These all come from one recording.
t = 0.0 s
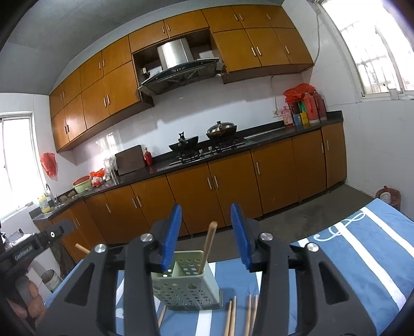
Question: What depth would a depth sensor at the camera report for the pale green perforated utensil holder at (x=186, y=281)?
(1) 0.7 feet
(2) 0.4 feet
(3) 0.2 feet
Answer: 1

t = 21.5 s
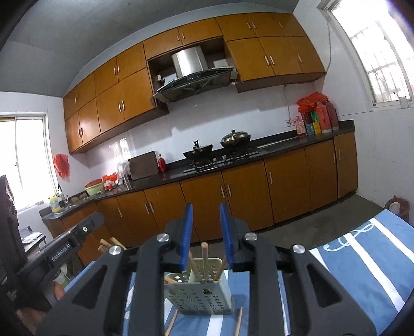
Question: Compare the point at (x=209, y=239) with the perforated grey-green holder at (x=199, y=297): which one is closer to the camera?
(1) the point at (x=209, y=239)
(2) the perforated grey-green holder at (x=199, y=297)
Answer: 2

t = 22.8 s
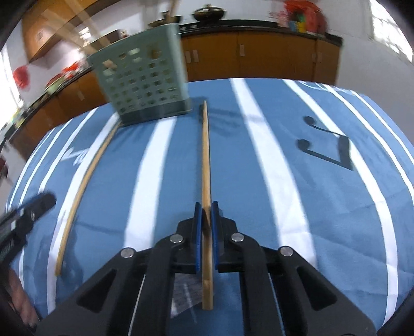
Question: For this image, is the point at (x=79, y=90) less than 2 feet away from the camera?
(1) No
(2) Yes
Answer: 1

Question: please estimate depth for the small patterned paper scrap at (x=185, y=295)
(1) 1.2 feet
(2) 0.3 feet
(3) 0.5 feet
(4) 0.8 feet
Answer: 2

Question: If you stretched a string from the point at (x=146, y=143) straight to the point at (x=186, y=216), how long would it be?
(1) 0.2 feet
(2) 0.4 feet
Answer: 2

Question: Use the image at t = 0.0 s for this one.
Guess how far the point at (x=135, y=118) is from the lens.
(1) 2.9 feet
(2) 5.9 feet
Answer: 2

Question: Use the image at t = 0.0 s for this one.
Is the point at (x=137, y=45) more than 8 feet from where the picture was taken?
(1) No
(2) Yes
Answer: 1

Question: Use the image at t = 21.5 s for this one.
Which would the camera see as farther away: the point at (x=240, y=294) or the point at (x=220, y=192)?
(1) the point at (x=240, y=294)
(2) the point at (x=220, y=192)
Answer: 2

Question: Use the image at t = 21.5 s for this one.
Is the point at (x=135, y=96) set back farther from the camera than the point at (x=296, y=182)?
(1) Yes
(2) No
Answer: 1

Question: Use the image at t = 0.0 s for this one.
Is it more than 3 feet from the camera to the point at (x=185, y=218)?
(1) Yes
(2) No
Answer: 1

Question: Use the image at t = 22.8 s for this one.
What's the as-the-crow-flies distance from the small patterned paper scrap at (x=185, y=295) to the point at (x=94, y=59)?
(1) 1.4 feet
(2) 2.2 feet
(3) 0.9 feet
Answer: 3

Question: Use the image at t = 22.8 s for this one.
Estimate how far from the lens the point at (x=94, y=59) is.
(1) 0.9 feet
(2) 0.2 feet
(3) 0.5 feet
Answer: 3

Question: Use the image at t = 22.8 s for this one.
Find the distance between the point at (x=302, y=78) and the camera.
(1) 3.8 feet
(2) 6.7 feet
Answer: 1

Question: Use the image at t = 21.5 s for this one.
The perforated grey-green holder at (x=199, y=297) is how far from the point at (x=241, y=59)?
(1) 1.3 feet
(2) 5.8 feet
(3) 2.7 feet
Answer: 2

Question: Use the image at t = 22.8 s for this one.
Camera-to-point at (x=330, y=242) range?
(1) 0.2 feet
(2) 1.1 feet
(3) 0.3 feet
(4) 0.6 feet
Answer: 3

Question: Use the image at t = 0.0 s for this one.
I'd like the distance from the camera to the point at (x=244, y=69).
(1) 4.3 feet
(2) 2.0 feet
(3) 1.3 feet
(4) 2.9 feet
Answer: 1

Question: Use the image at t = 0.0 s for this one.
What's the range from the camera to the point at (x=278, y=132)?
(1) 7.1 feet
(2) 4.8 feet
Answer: 2

